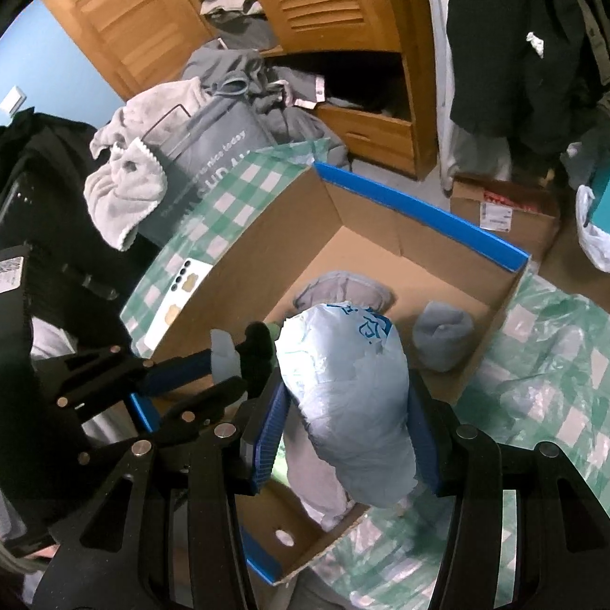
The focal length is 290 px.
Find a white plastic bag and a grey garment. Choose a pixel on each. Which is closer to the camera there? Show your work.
White plastic bag: at (341, 359), depth ≈ 10.1 cm
Grey garment: at (443, 329), depth ≈ 23.4 cm
Comparison: 10.1 < 23.4
Closer: white plastic bag
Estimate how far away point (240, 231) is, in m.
0.414
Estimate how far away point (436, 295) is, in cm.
29.4
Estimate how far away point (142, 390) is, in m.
0.130
